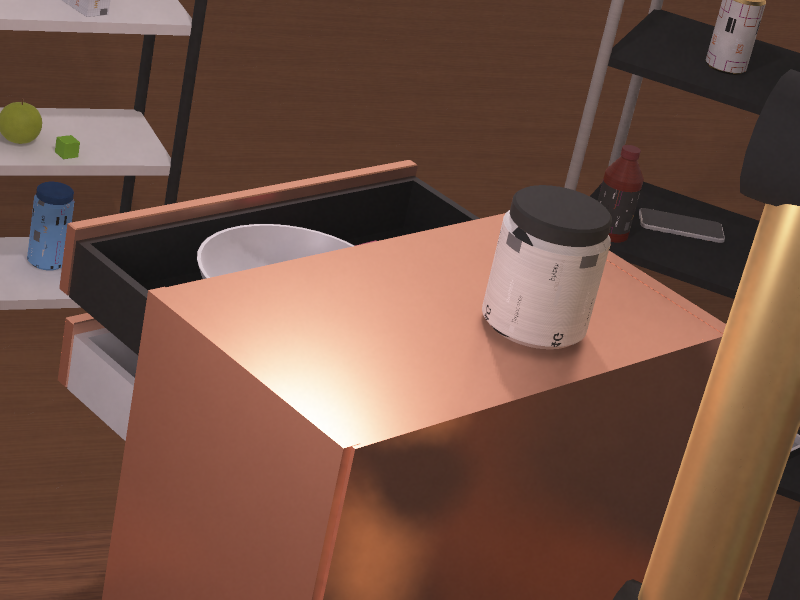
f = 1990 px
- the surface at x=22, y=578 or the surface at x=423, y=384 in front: the surface at x=423, y=384
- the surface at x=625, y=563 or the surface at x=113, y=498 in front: the surface at x=625, y=563
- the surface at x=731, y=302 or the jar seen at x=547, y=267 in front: the jar seen at x=547, y=267
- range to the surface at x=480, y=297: 1.6 m
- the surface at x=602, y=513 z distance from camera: 1.6 m
